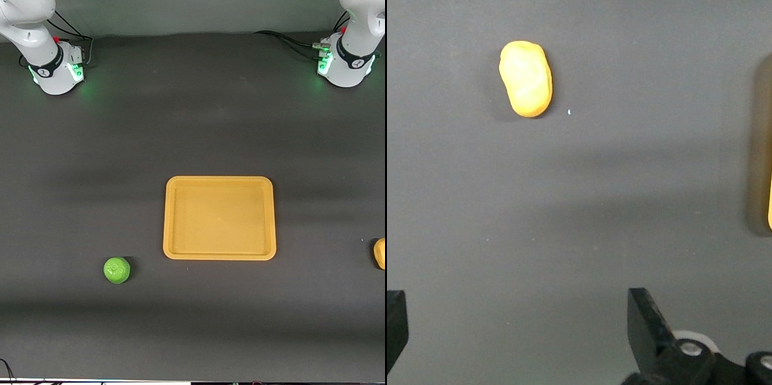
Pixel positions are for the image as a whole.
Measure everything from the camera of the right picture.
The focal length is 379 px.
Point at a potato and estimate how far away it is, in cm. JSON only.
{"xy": [526, 78], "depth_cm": 46.3}
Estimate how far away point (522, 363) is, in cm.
61.9
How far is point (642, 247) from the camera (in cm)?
56.5
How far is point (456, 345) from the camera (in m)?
0.611
